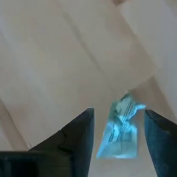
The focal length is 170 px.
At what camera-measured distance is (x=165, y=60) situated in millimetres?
146

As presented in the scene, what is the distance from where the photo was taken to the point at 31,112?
14.1 centimetres

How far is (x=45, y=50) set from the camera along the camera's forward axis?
0.487ft

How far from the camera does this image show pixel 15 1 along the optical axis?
0.15 meters

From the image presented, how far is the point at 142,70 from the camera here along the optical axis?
145 mm

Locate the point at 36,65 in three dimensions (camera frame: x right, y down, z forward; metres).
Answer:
(-0.042, -0.019, 0.147)

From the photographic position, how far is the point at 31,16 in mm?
153

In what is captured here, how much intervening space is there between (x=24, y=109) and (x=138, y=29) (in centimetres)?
11.8

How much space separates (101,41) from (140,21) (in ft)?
0.13

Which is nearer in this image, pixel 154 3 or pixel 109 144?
pixel 109 144

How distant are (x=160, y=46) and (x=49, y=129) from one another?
0.12 meters

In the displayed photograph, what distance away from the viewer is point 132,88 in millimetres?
143

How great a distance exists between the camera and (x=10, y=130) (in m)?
0.14

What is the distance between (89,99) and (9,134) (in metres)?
0.07

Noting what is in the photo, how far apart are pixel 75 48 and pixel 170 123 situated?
0.10 m

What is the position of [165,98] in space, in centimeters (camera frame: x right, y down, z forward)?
(6.6, 0.8, 14.1)

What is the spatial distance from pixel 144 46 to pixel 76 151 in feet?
0.38

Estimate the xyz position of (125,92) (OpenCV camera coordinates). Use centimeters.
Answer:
(3.1, 0.4, 14.2)

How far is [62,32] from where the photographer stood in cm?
15.1
